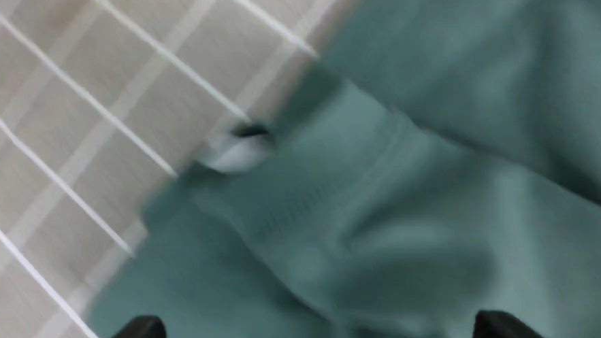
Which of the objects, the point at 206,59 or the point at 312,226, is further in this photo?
the point at 206,59

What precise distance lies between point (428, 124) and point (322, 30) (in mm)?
65

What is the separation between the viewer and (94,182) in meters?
0.299

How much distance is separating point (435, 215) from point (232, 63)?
118 mm

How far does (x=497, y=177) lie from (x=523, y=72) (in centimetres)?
4.0

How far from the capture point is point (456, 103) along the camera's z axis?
240mm

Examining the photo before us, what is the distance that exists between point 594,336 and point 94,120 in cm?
23.8

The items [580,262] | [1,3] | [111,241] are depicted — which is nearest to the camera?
[580,262]

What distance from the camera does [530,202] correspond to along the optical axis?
0.225 m

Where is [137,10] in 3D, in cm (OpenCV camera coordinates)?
(-8.1, -7.8, 31.0)

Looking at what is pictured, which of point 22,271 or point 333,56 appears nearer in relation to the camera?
point 333,56

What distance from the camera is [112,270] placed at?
28.7 centimetres

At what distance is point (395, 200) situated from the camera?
242mm

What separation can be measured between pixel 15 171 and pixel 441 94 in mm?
215

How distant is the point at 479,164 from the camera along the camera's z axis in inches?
9.18

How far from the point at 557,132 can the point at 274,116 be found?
0.115 metres

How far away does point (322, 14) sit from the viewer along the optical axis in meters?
0.275

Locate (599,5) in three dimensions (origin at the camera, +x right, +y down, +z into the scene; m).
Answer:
(0.108, -0.059, 0.228)

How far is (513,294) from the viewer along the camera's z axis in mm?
222

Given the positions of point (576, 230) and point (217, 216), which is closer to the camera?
point (576, 230)

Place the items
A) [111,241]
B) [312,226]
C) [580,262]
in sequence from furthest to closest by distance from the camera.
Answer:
[111,241] → [312,226] → [580,262]

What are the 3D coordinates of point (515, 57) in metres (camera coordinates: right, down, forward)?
(0.080, -0.042, 0.234)

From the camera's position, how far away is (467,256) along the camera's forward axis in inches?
9.02
